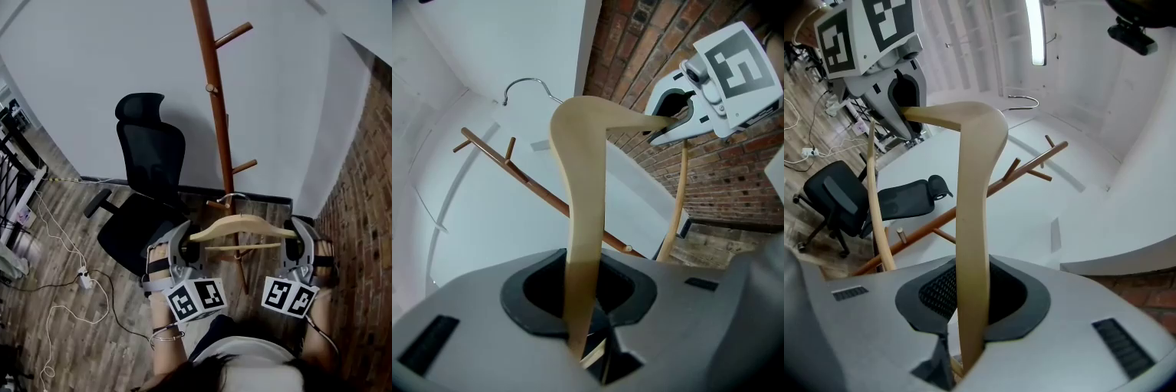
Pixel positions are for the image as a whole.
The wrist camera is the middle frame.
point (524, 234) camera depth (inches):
32.7
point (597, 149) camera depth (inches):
3.9
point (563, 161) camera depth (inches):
3.5
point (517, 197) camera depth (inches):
32.6
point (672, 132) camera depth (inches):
5.2
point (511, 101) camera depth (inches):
27.0
